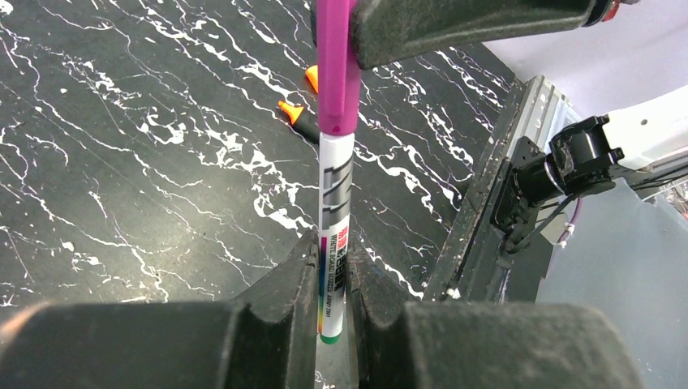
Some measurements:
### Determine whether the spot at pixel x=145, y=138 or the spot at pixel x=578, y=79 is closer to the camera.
The spot at pixel x=145, y=138 is closest.

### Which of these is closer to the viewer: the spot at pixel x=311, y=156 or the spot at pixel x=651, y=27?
The nearer one is the spot at pixel x=311, y=156.

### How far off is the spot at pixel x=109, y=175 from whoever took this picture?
About 0.309 metres from the camera.

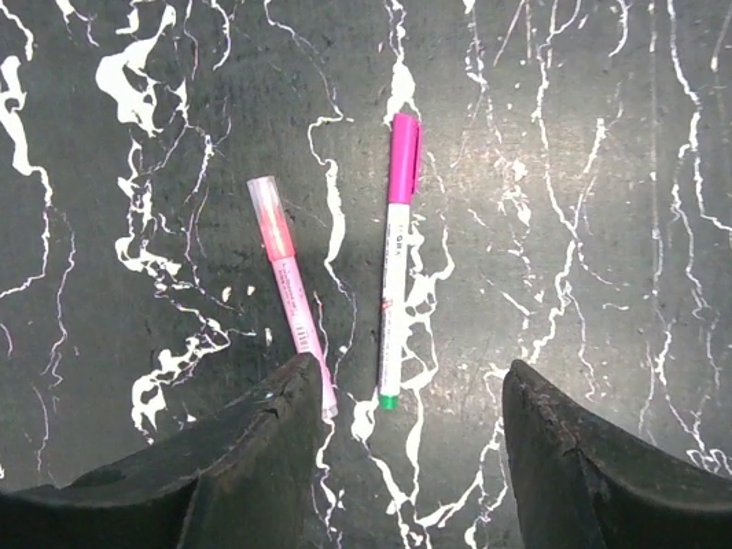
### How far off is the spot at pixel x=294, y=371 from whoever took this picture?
About 0.130 metres from the camera.

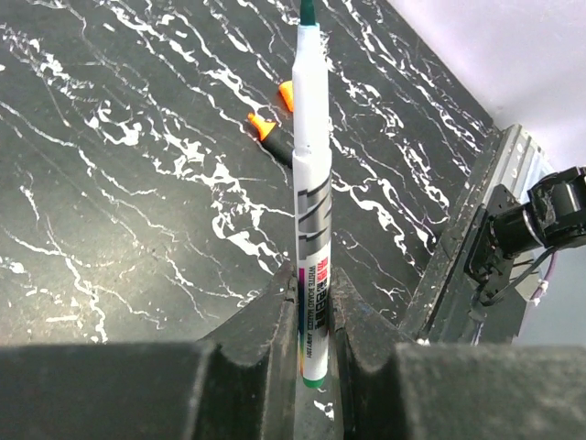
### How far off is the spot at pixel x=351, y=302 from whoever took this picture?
About 0.101 metres from the camera.

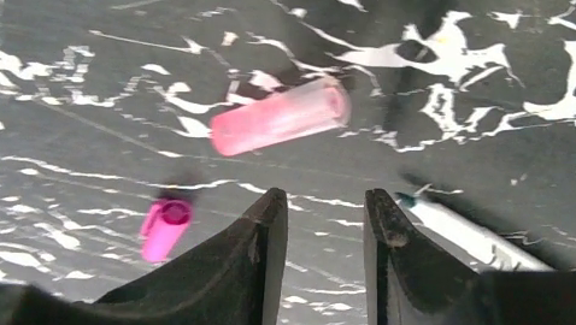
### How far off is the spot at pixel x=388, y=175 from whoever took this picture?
About 0.162 metres from the camera.

